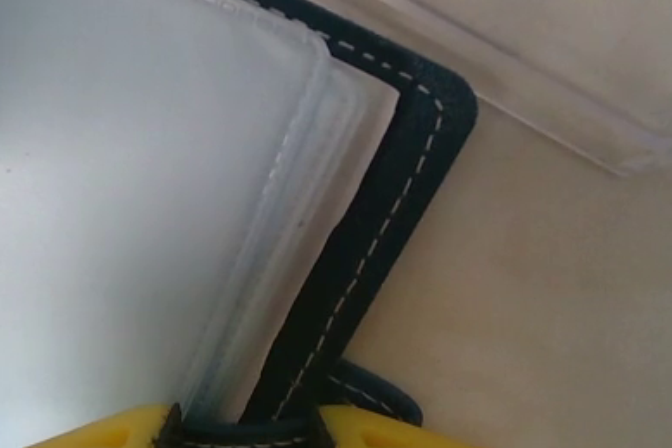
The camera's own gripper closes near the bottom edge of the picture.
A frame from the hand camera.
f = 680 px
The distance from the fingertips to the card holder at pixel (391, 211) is 3.7 cm.
